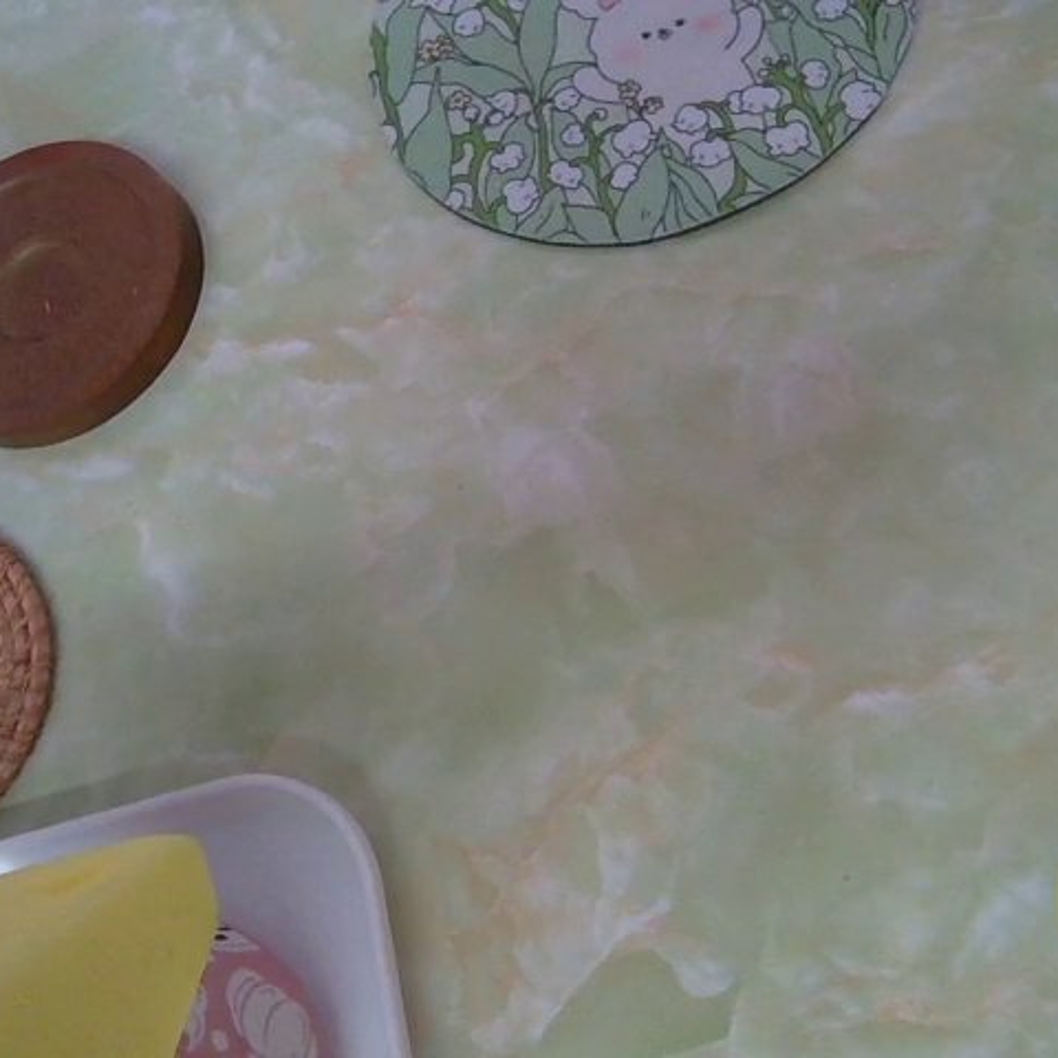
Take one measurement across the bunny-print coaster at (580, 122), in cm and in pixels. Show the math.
Actual span ≈ 15.5 cm
Opposite edges: (384, 123), (862, 123)
Span in the image = 862 - 384 = 478 px
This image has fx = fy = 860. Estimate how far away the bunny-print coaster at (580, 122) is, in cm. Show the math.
Depth = focal length · actual span / span in the image = 860 · 15.5 / 478 = 27.9 cm
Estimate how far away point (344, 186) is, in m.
0.282
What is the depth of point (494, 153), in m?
0.274
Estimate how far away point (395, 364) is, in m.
0.260
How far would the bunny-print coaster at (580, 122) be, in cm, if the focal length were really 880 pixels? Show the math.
Depth = focal length · actual span / span in the image = 880 · 15.5 / 478 = 28.5 cm
